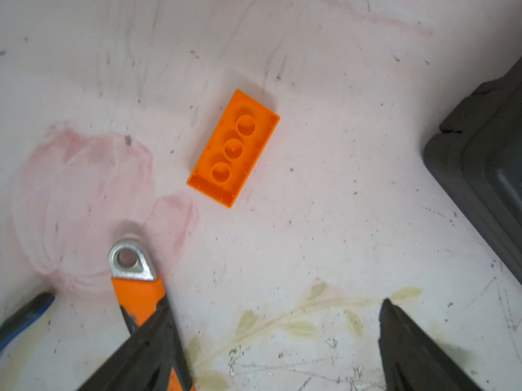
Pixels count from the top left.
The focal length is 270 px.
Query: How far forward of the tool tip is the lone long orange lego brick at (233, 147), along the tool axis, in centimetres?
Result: 9.2 centimetres along the approach axis.
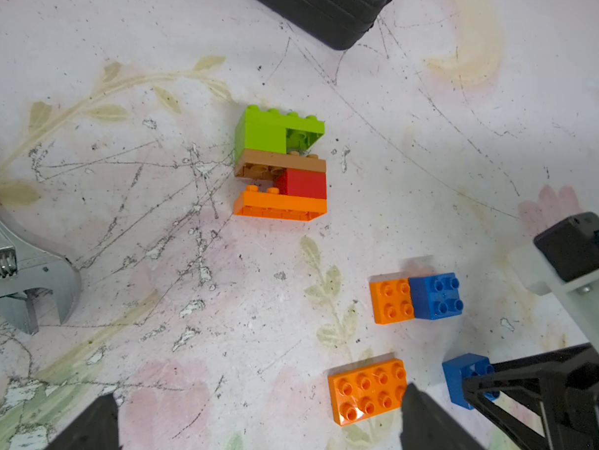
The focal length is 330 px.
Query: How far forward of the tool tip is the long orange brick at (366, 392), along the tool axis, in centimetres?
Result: 10.9 centimetres along the approach axis.
